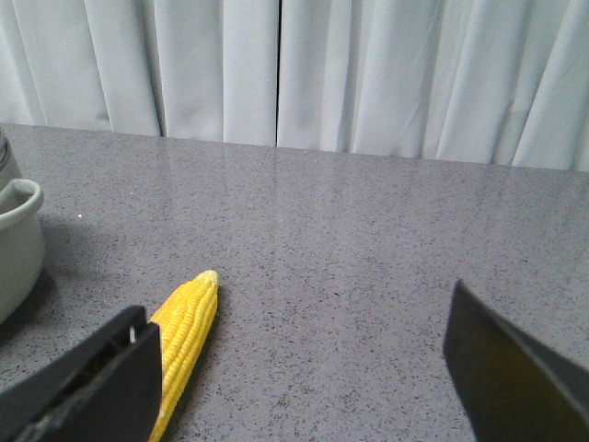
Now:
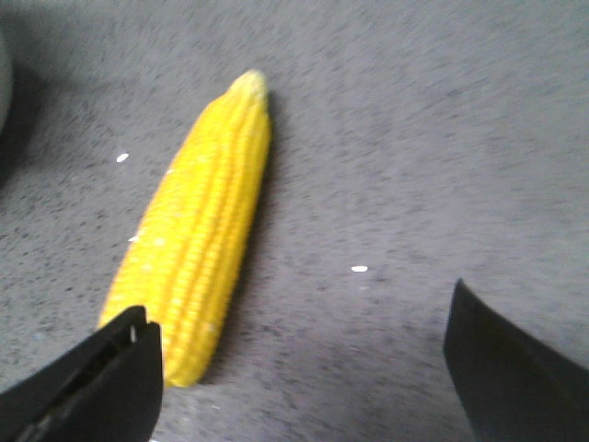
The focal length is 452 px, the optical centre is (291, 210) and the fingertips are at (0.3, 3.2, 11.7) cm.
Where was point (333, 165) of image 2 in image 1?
[257, 332]
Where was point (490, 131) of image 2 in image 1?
[356, 317]
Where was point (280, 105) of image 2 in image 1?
[225, 294]
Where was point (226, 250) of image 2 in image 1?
[181, 369]
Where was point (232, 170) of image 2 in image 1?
[192, 321]
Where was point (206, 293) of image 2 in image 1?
[164, 391]
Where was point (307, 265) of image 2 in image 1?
[232, 394]
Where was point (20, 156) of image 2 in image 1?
[30, 318]
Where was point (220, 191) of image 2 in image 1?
[183, 331]
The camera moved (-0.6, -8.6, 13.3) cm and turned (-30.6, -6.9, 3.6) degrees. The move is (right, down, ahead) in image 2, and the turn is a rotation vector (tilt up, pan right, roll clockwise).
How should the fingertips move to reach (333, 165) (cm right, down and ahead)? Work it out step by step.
Match in image 1: (257, 332)
Lens distortion: small
Corrected for the turn = (257, 332) rotated by (30.6, 6.9, -3.6) degrees = (313, 85)
Parallax in y = 85 - 165 = -80 px
Pixels from centre = 85 - 210 = -125 px
Depth = (focal length · move down - pixels from centre · move ahead) / parallax = (452 · (-8.6) - (-125) · 13.3) / (-80) = (-3887.2 - (-1662.5)) / (-80) = -2224.7 / (-80) = 27.8 cm
Right of the camera = (x - centre x) · depth / focal length = (333 - 291) · 27.8 / 452 = 2.6 cm
Down from the camera = (y - centre y) · depth / focal length = (165 - 210) · 27.8 / 452 = -2.8 cm
From the fingertips = (right, down, depth) - fingertips = (2.6, -2.8, 27.8) - (0.3, 3.2, 11.7) = (2.3, -6.0, 16.1) cm
Between the fingers? no
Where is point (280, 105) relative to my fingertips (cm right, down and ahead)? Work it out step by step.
Match in image 1: (225, 294)
Lens distortion: small
Corrected for the turn = (225, 294) rotated by (30.6, 6.9, -3.6) degrees = (277, 48)
Parallax in y = 48 - 105 = -57 px
Pixels from centre = 48 - 210 = -162 px
Depth = (focal length · move down - pixels from centre · move ahead) / parallax = (452 · (-8.6) - (-162) · 13.3) / (-57) = (-3887.2 - (-2154.6)) / (-57) = -1732.6 / (-57) = 30.4 cm
Right of the camera = (x - centre x) · depth / focal length = (280 - 291) · 30.4 / 452 = -0.7 cm
Down from the camera = (y - centre y) · depth / focal length = (105 - 210) · 30.4 / 452 = -7.1 cm
From the fingertips = (right, down, depth) - fingertips = (-0.7, -7.1, 30.4) - (0.3, 3.2, 11.7) = (-1.0, -10.3, 18.7) cm
Between the fingers? no
